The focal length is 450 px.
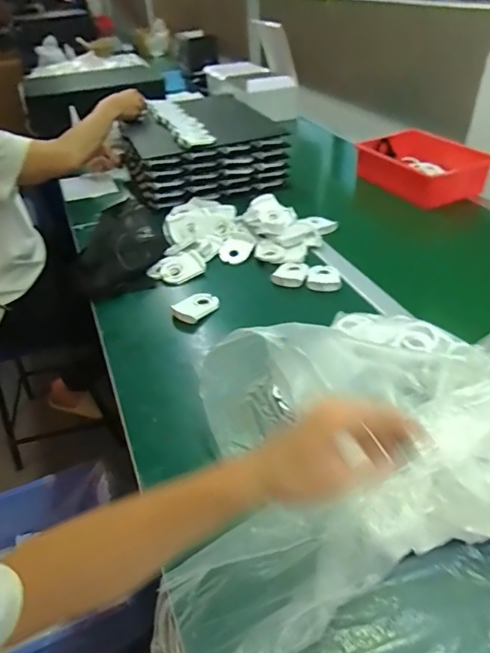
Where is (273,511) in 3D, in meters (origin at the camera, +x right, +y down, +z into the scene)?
(0.028, 0.186, 0.447)

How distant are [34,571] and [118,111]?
1132mm

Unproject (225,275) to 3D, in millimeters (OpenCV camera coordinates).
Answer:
(-39, -102, 914)

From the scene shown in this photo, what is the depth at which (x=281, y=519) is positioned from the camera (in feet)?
1.443

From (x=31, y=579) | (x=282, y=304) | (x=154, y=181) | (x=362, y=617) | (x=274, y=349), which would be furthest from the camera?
(x=154, y=181)

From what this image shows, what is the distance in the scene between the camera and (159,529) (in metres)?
0.375

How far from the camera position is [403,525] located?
405 millimetres

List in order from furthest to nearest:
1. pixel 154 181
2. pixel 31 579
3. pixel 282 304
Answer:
pixel 154 181, pixel 282 304, pixel 31 579

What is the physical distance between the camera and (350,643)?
390 millimetres

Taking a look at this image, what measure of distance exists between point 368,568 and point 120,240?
0.719 metres

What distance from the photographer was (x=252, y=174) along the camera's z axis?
120.6cm

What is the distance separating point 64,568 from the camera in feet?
1.204

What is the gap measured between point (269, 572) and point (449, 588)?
0.175 m

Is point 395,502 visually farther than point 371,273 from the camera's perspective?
No

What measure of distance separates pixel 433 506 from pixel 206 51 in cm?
255.3

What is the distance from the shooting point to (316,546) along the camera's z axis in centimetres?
40.9

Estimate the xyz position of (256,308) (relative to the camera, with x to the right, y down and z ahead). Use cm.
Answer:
(2.2, -3.4, 85.8)

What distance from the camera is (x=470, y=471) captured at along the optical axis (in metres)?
0.394

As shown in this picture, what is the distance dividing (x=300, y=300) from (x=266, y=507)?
1.558 feet

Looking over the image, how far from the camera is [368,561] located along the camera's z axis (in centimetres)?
41.6

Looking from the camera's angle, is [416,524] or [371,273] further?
[371,273]

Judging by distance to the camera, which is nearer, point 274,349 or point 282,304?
point 274,349

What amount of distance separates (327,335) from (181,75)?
2.395m
